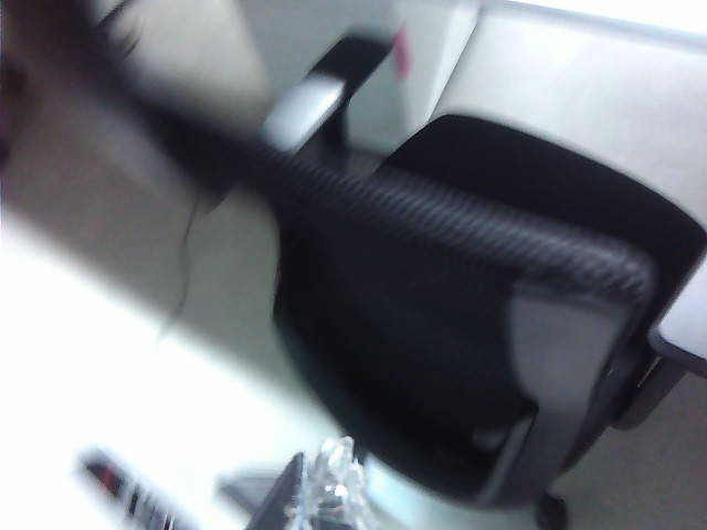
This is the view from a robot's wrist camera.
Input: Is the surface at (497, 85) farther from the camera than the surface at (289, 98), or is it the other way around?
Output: surface at (497, 85)
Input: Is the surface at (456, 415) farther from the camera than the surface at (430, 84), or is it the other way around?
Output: surface at (430, 84)
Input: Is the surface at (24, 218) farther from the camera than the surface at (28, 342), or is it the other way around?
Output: surface at (24, 218)
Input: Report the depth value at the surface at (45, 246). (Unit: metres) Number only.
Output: 1.64
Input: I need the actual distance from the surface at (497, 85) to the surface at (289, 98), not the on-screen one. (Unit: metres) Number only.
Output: 0.96
